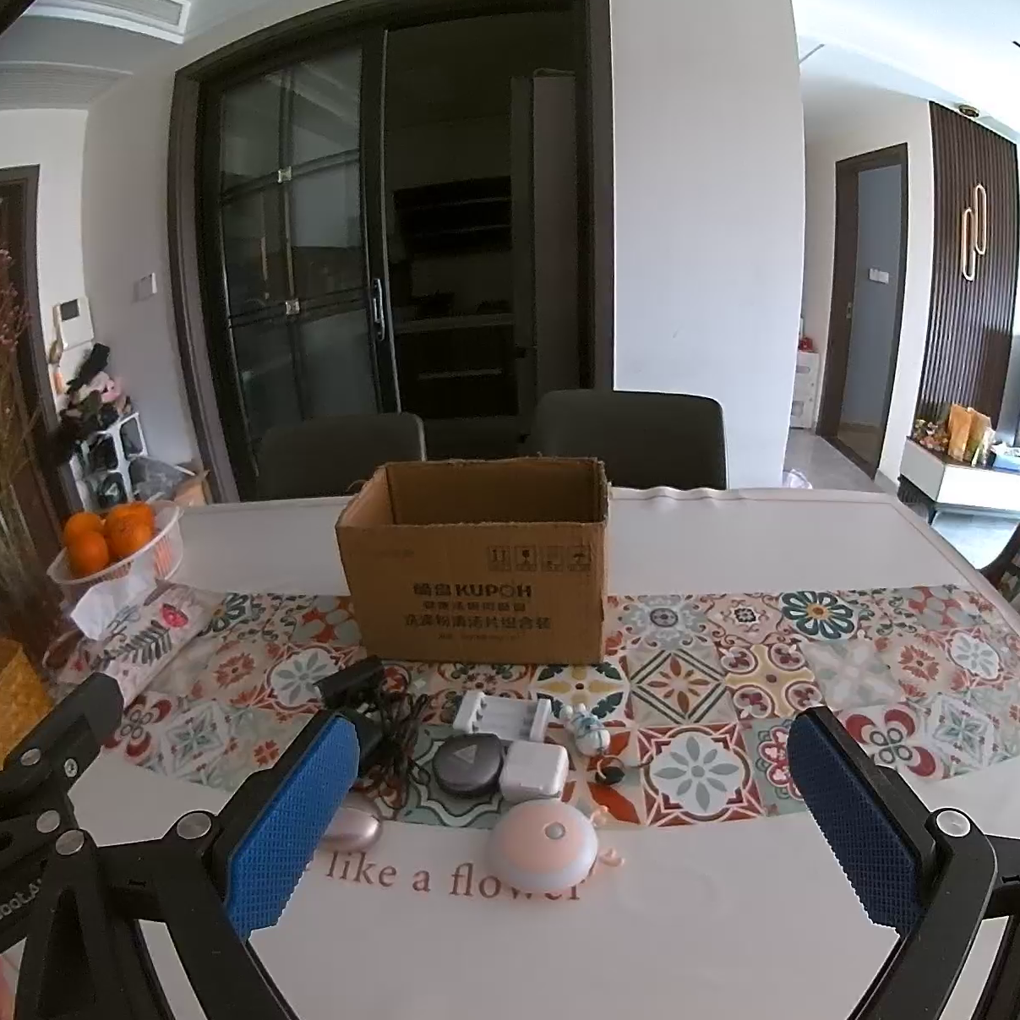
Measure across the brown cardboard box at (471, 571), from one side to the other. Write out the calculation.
Real size: about 20.5 cm
Edge pixels: (471, 461), (471, 662)
Size in the image = 662 - 461 = 201 px
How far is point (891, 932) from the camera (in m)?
0.240
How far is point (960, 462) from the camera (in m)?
2.059
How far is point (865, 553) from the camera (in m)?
0.659
